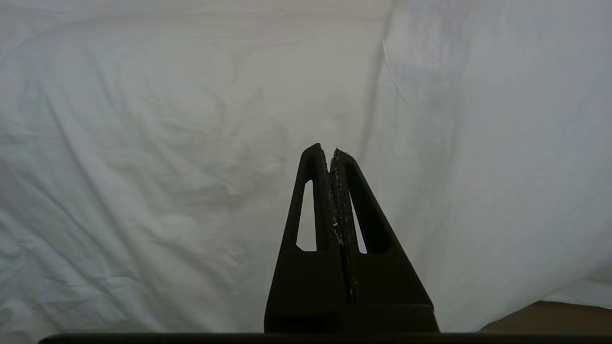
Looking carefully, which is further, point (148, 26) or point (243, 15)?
point (243, 15)

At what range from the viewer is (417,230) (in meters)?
0.28

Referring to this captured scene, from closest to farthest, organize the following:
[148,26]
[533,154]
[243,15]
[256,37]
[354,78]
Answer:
[533,154] → [354,78] → [256,37] → [148,26] → [243,15]

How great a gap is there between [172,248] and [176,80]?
186mm

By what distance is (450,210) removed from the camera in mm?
278

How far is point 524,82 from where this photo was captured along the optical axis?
0.28 meters

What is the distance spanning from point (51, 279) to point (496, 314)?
0.46 meters

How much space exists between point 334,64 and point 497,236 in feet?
0.76

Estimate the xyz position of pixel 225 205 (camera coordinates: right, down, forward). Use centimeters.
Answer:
(-9.0, 3.5, 33.7)

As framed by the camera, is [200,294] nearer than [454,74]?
No

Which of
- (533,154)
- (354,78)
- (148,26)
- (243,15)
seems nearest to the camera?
(533,154)

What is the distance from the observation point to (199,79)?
0.34 m

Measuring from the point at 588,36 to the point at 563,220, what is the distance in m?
0.17

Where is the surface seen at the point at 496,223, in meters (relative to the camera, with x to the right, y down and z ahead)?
(0.165, 0.044, 0.269)

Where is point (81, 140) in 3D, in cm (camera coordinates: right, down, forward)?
(-24.7, -3.6, 33.2)

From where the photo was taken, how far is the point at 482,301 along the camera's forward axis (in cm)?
26.6

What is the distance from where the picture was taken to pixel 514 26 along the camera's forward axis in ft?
0.96

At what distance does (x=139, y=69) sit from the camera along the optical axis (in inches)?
13.80

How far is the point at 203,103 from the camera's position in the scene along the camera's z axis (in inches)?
13.06

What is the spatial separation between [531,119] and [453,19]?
133 mm

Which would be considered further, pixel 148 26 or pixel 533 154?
pixel 148 26

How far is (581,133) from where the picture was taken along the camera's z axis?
0.27 m

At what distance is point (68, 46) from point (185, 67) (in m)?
0.15
